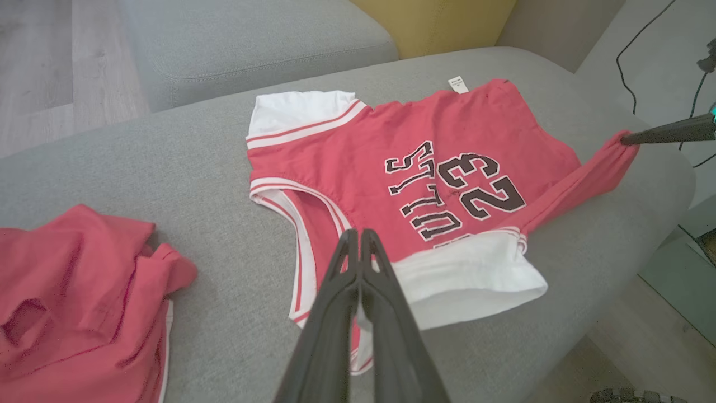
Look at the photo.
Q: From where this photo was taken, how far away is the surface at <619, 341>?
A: Maybe 644 mm.
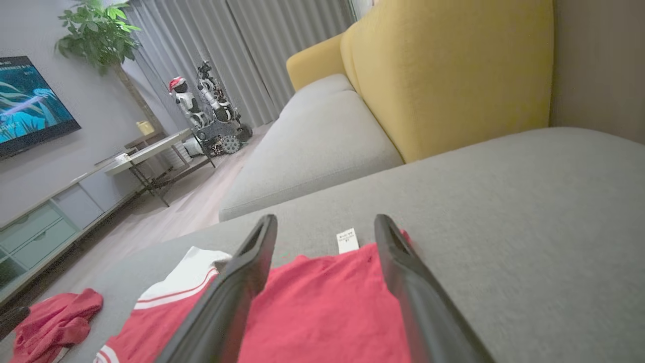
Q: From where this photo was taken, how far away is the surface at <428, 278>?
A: Maybe 78 mm.
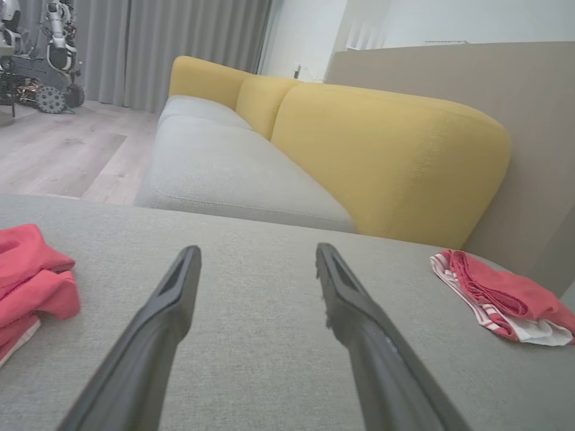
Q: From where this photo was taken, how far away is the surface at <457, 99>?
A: Maybe 1026 mm.
